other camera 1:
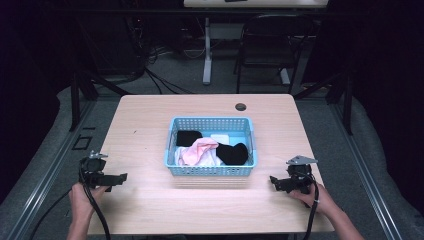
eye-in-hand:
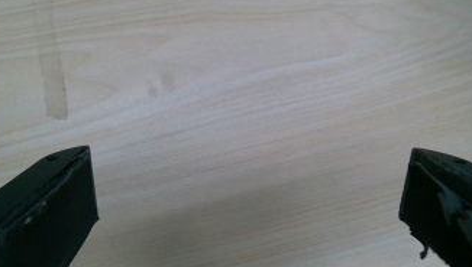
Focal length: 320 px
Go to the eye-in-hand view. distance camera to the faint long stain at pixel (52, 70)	0.146 metres.
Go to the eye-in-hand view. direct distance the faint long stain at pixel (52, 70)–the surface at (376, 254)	0.169 metres.
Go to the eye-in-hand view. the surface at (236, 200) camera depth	0.136 metres.
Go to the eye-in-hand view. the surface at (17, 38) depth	0.149 metres.
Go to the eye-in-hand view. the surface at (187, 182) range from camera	0.136 metres.
